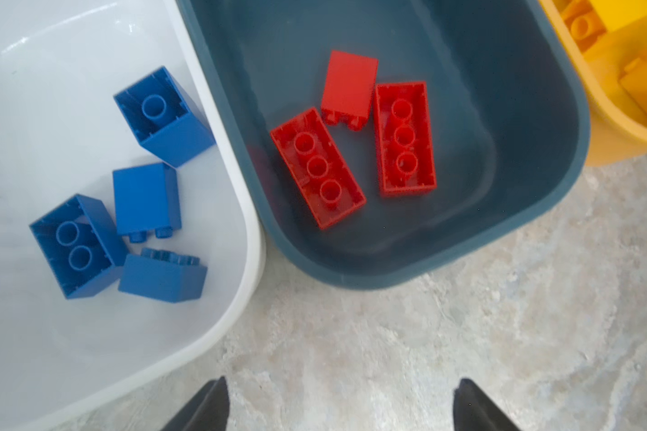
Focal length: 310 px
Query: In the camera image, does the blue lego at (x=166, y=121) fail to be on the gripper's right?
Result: yes
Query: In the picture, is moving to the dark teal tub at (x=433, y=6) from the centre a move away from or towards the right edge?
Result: towards
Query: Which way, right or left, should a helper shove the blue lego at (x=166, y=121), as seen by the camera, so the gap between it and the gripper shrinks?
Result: right
